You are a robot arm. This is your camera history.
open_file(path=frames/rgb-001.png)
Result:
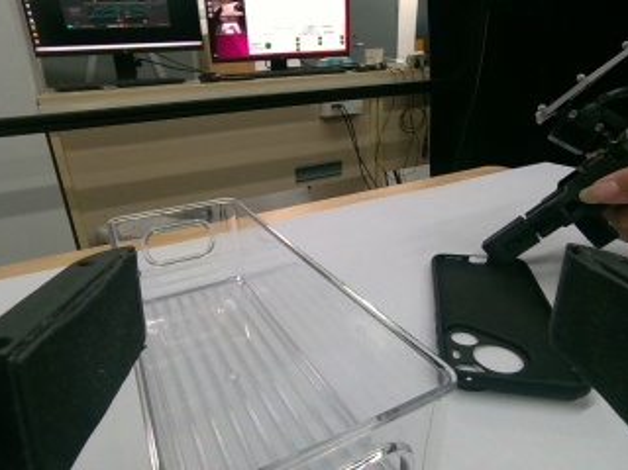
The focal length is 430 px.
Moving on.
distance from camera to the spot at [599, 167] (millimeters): 307
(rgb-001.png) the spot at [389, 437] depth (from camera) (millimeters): 134
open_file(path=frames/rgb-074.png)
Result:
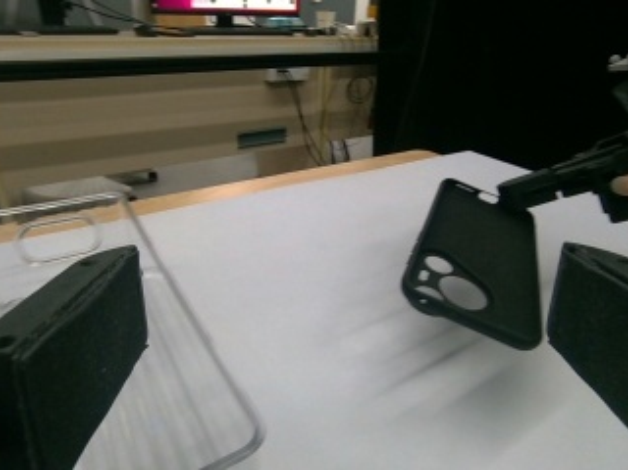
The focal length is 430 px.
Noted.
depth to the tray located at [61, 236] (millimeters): 413
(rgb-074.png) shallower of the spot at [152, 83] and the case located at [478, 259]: case located at [478, 259]
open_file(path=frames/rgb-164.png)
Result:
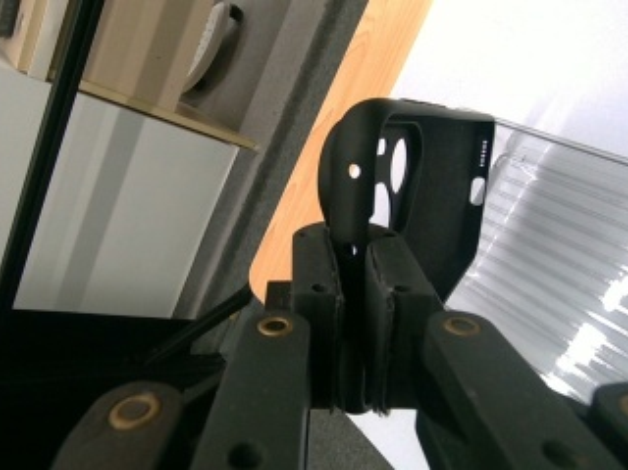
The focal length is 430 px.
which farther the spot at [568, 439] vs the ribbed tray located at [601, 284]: ribbed tray located at [601, 284]
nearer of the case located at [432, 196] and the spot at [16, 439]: case located at [432, 196]
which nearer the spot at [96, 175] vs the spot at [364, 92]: spot at [364, 92]
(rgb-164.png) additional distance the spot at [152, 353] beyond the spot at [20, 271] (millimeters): 359
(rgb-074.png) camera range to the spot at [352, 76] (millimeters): 1754
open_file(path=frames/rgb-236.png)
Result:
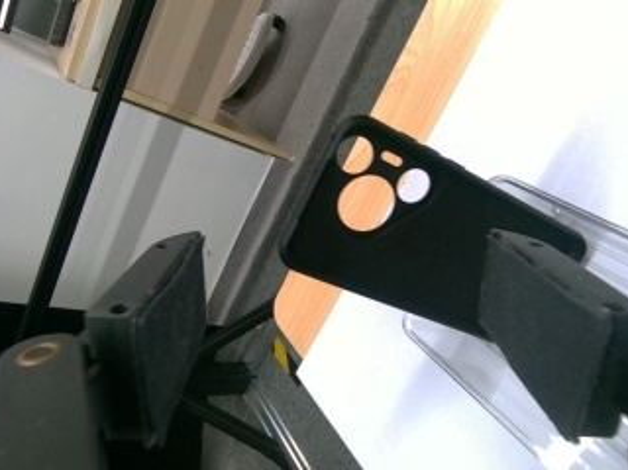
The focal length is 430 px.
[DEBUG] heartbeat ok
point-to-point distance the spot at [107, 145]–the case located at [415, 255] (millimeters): 1168
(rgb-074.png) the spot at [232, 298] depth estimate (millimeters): 334
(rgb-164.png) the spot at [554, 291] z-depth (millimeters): 255
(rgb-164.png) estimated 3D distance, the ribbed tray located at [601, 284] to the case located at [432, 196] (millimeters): 151
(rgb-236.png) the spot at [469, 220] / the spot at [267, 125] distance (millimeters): 1571
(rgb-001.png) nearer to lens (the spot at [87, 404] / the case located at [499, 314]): spot at [87, 404]
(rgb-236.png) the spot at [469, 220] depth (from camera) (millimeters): 221
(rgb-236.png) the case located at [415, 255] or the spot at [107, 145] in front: case located at [415, 255]
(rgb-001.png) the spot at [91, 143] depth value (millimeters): 1299
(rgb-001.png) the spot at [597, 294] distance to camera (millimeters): 76
